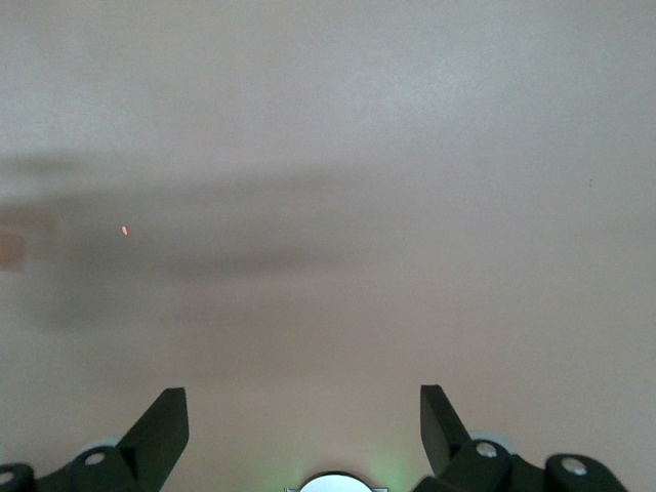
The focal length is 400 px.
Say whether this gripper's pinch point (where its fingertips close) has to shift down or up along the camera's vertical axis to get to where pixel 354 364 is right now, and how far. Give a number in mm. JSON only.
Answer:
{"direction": "down", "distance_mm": 128}

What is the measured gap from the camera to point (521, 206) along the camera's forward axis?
1.804 ft

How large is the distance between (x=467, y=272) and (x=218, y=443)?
20.54 inches

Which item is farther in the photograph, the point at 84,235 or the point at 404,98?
the point at 84,235

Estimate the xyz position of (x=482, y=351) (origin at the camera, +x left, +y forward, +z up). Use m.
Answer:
(-0.237, 0.619, -0.162)

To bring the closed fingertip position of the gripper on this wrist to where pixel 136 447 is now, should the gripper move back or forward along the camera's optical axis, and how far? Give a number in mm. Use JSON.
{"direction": "back", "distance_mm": 50}

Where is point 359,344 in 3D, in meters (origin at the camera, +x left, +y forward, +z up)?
(-0.045, 0.627, -0.154)

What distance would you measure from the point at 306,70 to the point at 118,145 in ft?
0.94

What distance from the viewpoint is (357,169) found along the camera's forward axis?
548 millimetres

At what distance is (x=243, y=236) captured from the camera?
58.5cm

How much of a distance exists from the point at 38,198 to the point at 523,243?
0.71 m

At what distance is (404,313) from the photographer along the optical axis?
1.992 ft

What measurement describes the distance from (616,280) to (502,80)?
334 mm

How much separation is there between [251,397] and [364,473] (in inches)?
9.73

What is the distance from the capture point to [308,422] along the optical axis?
0.68m

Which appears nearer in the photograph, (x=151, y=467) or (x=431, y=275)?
(x=151, y=467)

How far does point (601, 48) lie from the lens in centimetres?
48.7

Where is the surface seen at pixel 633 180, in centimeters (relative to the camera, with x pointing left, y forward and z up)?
(-41.0, 53.1, 9.0)

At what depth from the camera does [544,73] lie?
499 mm

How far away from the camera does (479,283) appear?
58.6 centimetres

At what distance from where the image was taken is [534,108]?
511 millimetres

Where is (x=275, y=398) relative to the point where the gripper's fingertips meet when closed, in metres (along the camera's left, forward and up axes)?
(0.082, 0.502, -0.194)

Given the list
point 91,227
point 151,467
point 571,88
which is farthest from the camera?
point 91,227

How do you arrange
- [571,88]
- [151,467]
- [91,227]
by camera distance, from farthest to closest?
[91,227] → [571,88] → [151,467]

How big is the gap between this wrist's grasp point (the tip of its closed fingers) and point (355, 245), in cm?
42.3

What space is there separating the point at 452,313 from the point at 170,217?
445mm
